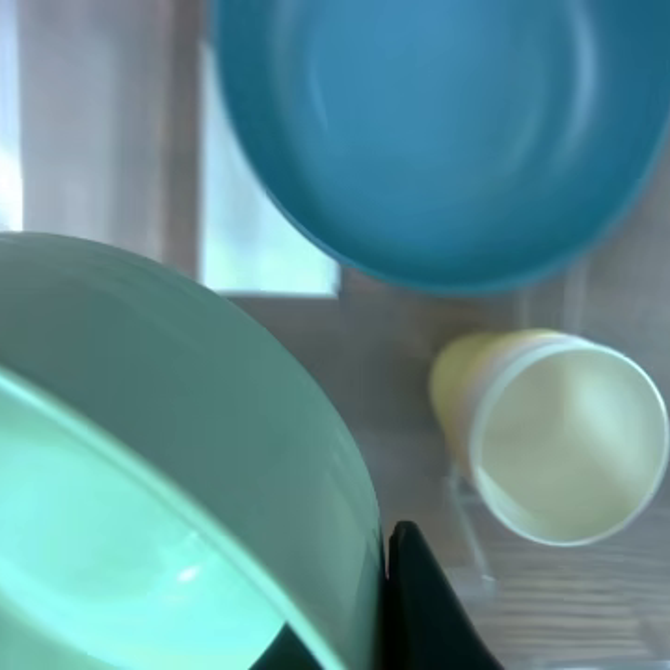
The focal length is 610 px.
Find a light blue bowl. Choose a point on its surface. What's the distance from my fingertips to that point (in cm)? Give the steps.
Where the fingertips would meet: pixel (379, 550), depth ≈ 9.5 cm
Light blue bowl: pixel (449, 121), depth ≈ 29.9 cm
Ahead = object depth − fingertip depth = 29.9 − 9.5 = 20.4 cm
Right of the fingertips ≈ 3.3 cm
Down from the fingertips ≈ -14.0 cm
Straight-line distance = √(ahead² + right² + down²) = √(20.4² + 3.3² + (-14.0)²) = 25.0 cm
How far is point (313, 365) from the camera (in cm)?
33.0
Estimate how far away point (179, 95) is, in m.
0.302
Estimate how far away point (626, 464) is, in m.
0.236
